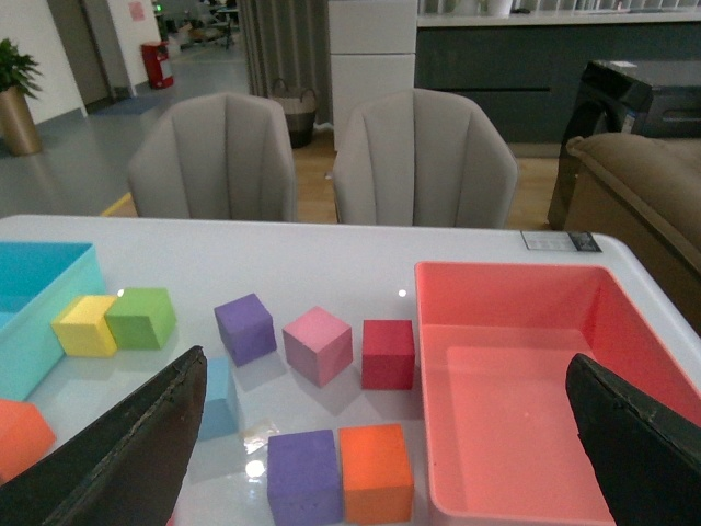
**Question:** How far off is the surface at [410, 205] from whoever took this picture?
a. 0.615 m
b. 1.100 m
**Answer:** b

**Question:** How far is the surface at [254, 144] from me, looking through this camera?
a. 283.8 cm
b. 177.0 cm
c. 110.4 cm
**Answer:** c

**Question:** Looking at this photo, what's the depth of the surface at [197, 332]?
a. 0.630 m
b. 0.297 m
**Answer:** a

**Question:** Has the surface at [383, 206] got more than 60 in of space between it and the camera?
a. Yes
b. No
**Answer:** b

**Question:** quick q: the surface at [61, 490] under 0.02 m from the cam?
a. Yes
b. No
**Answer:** b

